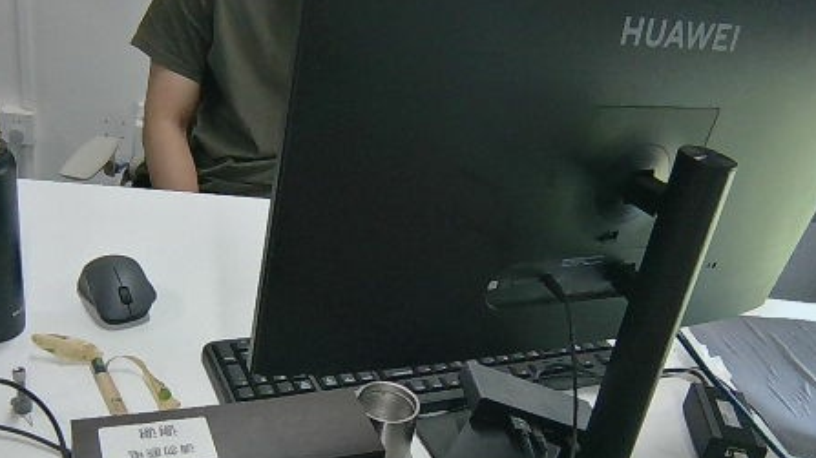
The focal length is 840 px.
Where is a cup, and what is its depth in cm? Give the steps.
Position in the image: (389, 404)
Edge pixels: (380, 381), (409, 450)
Span in the image = √((409 - 380)² + (450 - 381)²) = 75 px
Real span ≈ 6.6 cm
Distance from the camera = focal length · real span / span in the image = 840 · 6.6 / 75 = 73.9 cm
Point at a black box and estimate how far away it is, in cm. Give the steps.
Position in the image: (303, 453)
Edge pixels: (75, 450), (382, 450)
Span in the image = 382 - 75 = 307 px
Real span ≈ 22.6 cm
Distance from the camera = focal length · real span / span in the image = 840 · 22.6 / 307 = 61.8 cm
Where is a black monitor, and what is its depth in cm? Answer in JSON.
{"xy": [493, 79], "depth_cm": 52.5}
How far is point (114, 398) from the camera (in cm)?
75.8
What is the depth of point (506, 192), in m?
0.581
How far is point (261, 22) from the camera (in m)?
1.399
